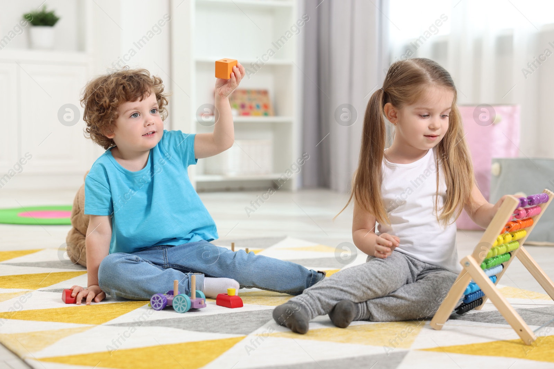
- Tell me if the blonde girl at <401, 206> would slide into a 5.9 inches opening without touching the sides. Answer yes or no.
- No
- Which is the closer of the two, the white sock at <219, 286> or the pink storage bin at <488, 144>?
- Going with the white sock.
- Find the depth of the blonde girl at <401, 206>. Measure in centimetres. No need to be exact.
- Close to 192 centimetres.
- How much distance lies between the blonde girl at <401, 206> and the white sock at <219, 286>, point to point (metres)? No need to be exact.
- 0.44 metres or so.
